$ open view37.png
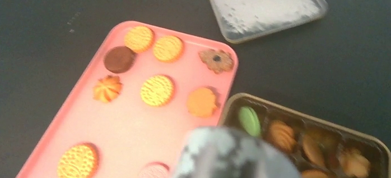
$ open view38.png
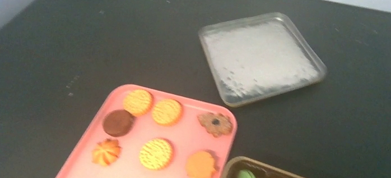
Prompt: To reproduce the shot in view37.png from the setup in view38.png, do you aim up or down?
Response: down

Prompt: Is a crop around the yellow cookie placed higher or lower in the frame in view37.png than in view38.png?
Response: higher

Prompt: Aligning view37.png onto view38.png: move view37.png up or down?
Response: down

